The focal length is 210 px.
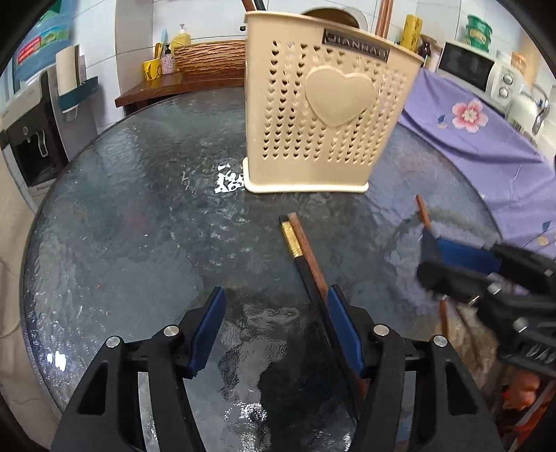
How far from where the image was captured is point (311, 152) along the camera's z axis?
0.172 metres

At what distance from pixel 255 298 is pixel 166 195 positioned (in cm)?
13.4

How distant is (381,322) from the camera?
0.422 ft

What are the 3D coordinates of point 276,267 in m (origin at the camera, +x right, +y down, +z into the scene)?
(-0.001, 0.024, 0.151)

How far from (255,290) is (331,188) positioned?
12.7cm

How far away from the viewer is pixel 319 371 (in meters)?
0.107

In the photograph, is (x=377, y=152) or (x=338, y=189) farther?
(x=338, y=189)

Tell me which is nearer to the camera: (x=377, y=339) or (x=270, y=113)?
(x=377, y=339)

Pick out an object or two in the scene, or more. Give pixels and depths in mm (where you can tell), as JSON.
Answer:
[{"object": "raised heart", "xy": [339, 95], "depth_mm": 128}, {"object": "round rippled-glass counter", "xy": [138, 208]}]

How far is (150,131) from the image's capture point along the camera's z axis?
27.9cm

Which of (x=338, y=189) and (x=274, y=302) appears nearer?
(x=274, y=302)

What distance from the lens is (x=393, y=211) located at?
20.5 centimetres

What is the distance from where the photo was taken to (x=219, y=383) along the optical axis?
0.097 meters

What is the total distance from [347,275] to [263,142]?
121mm

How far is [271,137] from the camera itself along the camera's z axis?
0.154 metres

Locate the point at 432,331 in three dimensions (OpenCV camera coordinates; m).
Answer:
(0.123, 0.078, 0.123)

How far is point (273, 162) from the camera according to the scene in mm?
175

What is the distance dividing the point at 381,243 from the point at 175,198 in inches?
7.64
